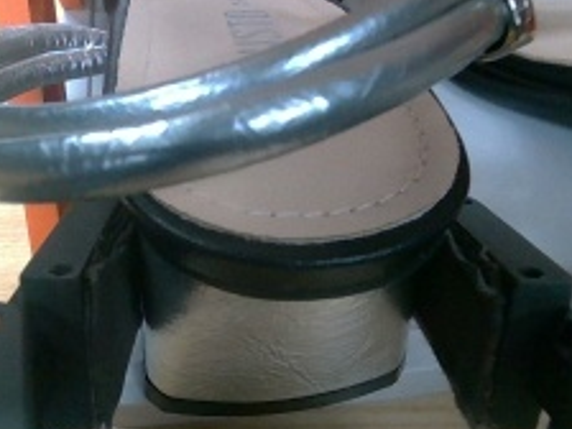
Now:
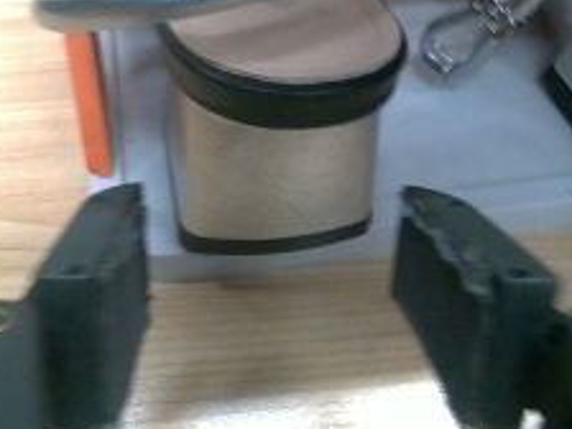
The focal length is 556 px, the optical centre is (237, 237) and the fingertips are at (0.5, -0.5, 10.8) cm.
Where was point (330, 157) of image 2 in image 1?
[345, 321]
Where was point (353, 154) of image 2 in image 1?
[376, 313]
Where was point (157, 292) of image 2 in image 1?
out of view
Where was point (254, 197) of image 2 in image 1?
[242, 361]
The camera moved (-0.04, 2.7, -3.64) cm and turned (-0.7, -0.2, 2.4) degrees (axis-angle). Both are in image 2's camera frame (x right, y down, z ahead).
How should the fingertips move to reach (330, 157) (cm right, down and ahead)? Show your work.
Match in image 1: (345, 321)
Lens distortion: small
Corrected for the turn = (345, 321) rotated by (0.7, 0.2, -2.4) degrees = (350, 309)
Parallax in y = 309 - 157 = 152 px
Pixels from centre = 309 - 237 = 72 px
Depth = (focal length × move down - pixels from centre × move ahead) / parallax = (556 × 2.7 - 72 × (-3.64)) / 152 = (1501.2 - (-262.08)) / 152 = 1763.28 / 152 = 11.6 cm
Right of the camera = (x - centre x) × depth / focal length = (330 - 237) × 11.6 / 556 = 1.9 cm
Down from the camera = (y - centre y) × depth / focal length = (157 - 237) × 11.6 / 556 = -1.7 cm
Offset = (right, down, depth) - fingertips = (1.9, -1.7, 11.6) - (0.5, -0.5, 10.8) = (1.4, -1.2, 0.8) cm
Between the fingers? maybe
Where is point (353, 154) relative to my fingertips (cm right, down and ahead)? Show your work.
Match in image 1: (376, 313)
Lens distortion: small
Corrected for the turn = (376, 313) rotated by (0.7, 0.2, -2.4) degrees = (381, 300)
Parallax in y = 300 - 154 = 146 px
Pixels from centre = 300 - 237 = 63 px
Depth = (focal length × move down - pixels from centre × move ahead) / parallax = (556 × 2.7 - 63 × (-3.64)) / 146 = (1501.2 - (-229.32)) / 146 = 1730.52 / 146 = 11.9 cm
Right of the camera = (x - centre x) × depth / focal length = (353 - 237) × 11.9 / 556 = 2.5 cm
Down from the camera = (y - centre y) × depth / focal length = (154 - 237) × 11.9 / 556 = -1.8 cm
Offset = (right, down, depth) - fingertips = (2.5, -1.8, 11.9) - (0.5, -0.5, 10.8) = (2.0, -1.3, 1.1) cm
Between the fingers? maybe
